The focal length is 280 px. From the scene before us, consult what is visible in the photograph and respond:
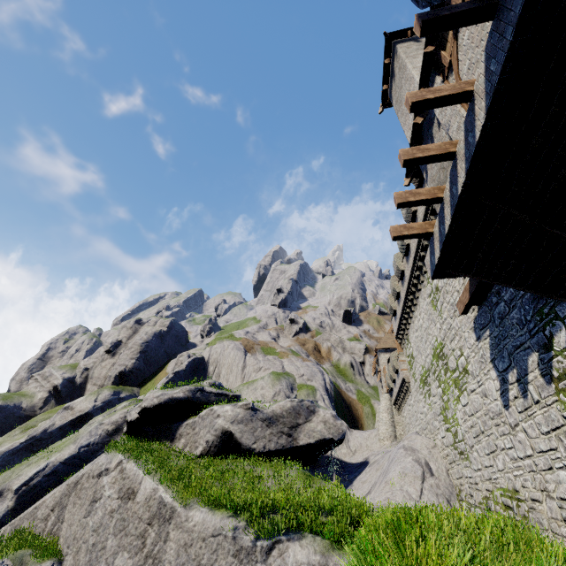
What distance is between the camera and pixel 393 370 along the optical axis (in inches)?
1169

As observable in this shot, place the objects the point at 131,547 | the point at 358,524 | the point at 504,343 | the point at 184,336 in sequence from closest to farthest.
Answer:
the point at 504,343
the point at 358,524
the point at 131,547
the point at 184,336

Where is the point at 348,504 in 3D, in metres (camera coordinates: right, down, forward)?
(3.54, 11.90, 15.20)

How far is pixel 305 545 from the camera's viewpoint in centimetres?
1209

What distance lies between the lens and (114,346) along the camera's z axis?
62.8 metres

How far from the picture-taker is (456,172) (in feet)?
25.9

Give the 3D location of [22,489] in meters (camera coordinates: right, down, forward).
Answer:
(-23.94, 18.98, 26.02)

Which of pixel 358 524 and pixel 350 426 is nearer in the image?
pixel 358 524

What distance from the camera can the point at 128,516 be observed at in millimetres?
17094

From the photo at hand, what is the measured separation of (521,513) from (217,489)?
48.2ft

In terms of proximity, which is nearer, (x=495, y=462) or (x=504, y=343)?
(x=504, y=343)

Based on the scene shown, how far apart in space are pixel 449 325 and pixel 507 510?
8.01 meters

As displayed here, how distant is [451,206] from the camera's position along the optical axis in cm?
845

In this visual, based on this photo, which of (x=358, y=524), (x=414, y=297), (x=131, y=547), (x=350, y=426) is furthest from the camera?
(x=350, y=426)

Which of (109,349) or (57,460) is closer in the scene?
(57,460)

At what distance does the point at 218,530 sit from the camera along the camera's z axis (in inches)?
531

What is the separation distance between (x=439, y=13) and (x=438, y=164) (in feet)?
21.0

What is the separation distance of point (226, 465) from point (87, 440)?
68.4 feet

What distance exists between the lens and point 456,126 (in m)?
8.97

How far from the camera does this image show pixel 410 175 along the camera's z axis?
13914 mm

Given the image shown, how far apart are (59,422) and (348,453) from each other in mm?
44531

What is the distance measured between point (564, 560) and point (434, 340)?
12821 mm

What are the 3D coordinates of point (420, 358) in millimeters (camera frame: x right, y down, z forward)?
(10805, 5941, 22234)
